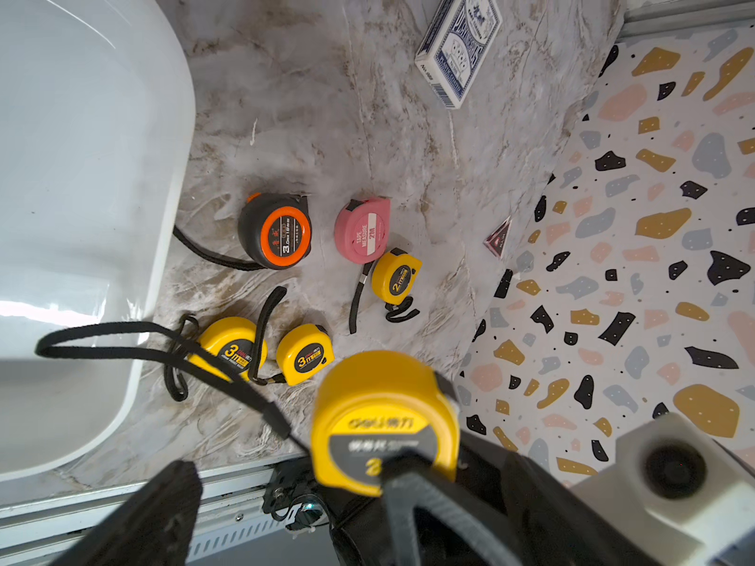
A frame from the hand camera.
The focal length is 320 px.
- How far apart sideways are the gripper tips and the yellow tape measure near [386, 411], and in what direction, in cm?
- Estimate: 1.2 centimeters to the right.
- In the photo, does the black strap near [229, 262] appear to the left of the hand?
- yep
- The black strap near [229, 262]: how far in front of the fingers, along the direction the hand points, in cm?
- 18.3 centimeters ahead.
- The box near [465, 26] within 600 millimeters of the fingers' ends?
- yep
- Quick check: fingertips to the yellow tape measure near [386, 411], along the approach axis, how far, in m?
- I'd say 0.016 meters.
